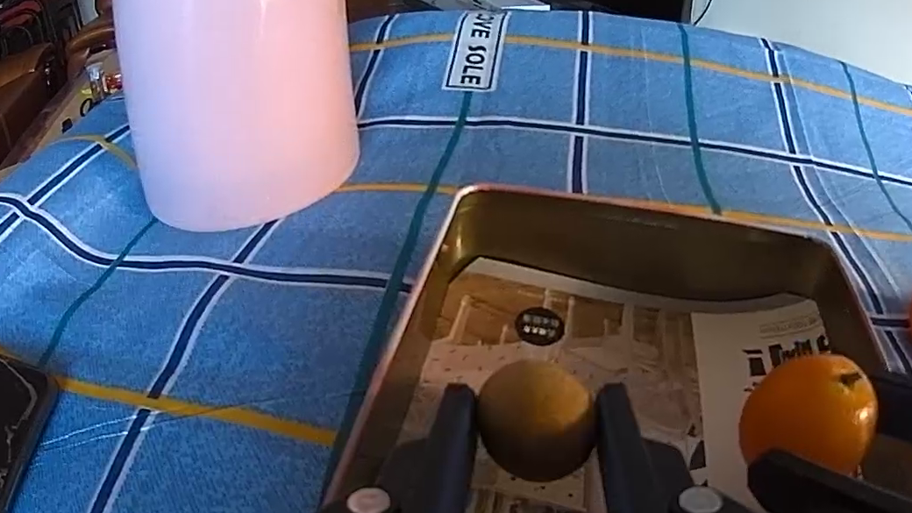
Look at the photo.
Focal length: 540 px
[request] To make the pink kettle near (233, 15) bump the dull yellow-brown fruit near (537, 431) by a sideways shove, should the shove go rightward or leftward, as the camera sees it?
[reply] rightward
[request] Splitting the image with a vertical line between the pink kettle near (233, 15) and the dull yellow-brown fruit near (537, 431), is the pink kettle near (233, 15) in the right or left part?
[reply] left
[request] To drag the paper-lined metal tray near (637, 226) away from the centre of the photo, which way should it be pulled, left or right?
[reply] right
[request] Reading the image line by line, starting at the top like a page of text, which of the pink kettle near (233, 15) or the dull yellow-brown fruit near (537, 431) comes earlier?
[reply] the pink kettle
